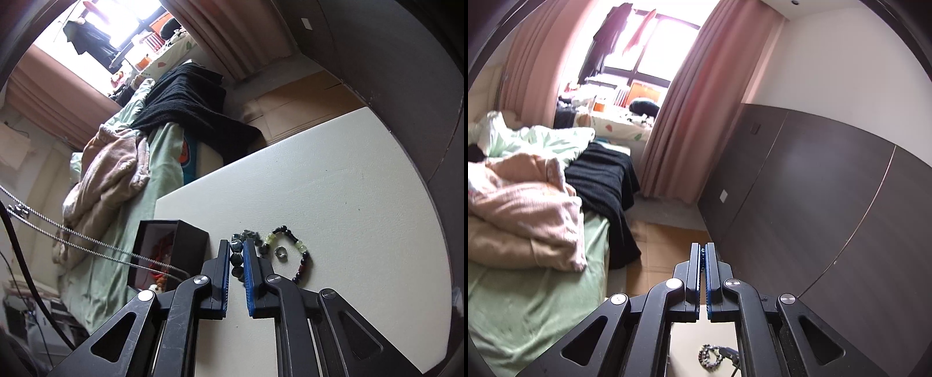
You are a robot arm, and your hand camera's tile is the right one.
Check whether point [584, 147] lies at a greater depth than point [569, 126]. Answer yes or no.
No
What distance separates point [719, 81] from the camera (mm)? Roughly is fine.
1268
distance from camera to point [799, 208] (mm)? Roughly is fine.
783
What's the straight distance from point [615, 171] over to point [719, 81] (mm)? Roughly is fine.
1121
